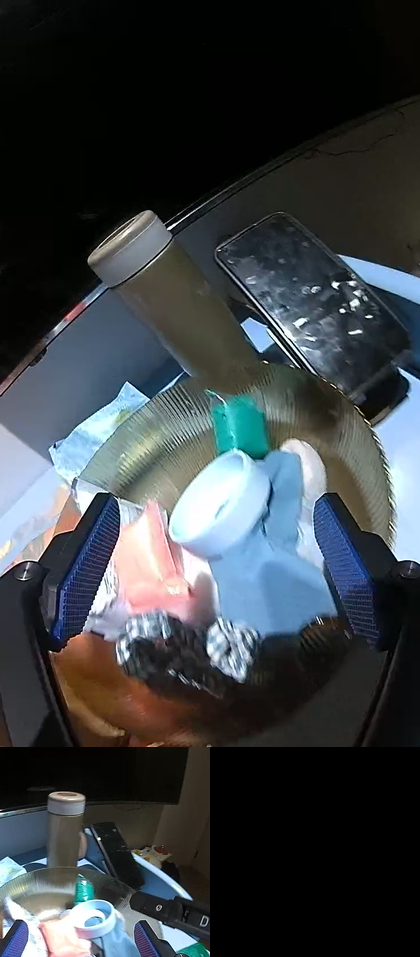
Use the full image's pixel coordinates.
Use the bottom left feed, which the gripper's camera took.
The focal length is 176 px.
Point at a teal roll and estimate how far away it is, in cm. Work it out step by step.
Position in the image: (83, 891)
Opposite edges: (75, 889), (95, 891)
Apparent span = sqrt((95 - 75)**2 + (891 - 889)**2) = 20 px
Physical span ~ 3.5 cm
Distance = focal length * physical span / apparent span = 176 * 3.5 / 20 = 30.8 cm
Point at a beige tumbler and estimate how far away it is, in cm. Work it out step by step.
Position in the image: (66, 831)
Opposite edges: (47, 829), (83, 829)
Apparent span = 83 - 47 = 36 px
Physical span ~ 6.9 cm
Distance = focal length * physical span / apparent span = 176 * 6.9 / 36 = 33.7 cm
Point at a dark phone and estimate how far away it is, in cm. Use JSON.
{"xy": [117, 854], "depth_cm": 34.8}
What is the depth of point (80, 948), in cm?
20.3
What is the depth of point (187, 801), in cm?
113.3
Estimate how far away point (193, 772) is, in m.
0.979
